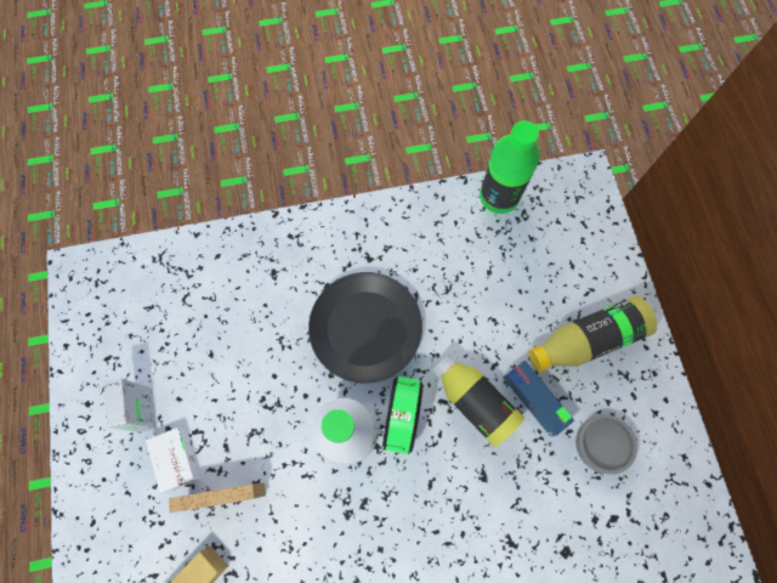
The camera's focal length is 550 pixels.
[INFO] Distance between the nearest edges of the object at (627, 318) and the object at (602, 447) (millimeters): 62mm
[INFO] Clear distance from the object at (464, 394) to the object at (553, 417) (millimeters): 16mm
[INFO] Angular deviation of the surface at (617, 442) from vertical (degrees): 90 degrees
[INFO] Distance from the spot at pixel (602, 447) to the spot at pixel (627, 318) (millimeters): 158mm
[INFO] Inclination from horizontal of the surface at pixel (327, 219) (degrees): 0 degrees
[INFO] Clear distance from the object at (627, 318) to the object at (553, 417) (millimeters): 6mm
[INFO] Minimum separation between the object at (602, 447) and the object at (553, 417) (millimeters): 14mm
